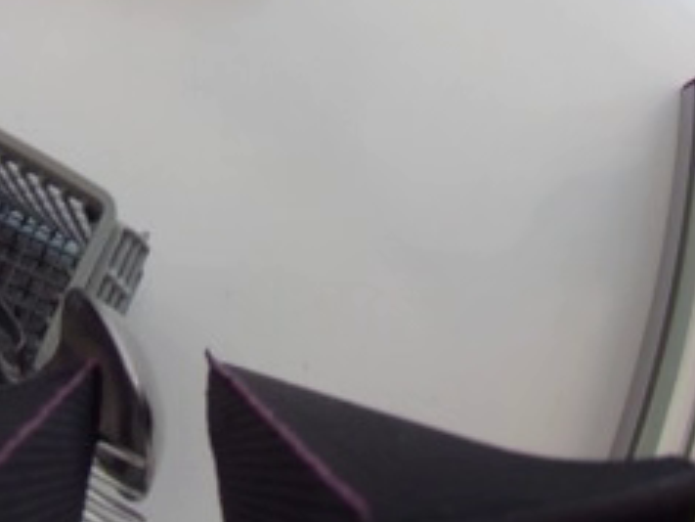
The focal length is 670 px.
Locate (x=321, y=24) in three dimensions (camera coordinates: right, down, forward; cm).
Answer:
(-1.0, -11.7, 31.9)

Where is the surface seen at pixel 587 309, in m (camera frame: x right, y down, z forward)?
(0.129, 0.027, 0.337)

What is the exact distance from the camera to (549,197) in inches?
13.36

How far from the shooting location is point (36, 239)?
0.239m

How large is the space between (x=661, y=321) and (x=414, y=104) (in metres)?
0.178

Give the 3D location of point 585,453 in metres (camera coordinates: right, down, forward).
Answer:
(0.129, 0.099, 0.325)

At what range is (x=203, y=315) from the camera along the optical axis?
11.11 inches

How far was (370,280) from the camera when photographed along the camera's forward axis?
30.5 centimetres

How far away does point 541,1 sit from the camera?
36.2 cm

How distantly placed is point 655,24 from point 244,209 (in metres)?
0.300

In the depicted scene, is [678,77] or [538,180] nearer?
[538,180]

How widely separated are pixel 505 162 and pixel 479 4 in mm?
91

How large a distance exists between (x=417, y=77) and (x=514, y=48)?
0.066 m

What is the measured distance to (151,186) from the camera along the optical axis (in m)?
0.284

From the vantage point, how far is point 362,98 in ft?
1.045

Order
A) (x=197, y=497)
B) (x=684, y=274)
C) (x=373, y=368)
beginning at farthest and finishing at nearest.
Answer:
(x=684, y=274)
(x=373, y=368)
(x=197, y=497)

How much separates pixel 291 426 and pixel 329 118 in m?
0.253

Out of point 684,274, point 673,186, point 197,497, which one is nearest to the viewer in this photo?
point 197,497

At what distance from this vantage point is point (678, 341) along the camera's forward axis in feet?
1.031

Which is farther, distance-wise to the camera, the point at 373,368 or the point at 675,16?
the point at 675,16

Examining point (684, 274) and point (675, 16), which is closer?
point (684, 274)

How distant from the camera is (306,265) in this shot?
29.8 centimetres

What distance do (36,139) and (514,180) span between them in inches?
9.26
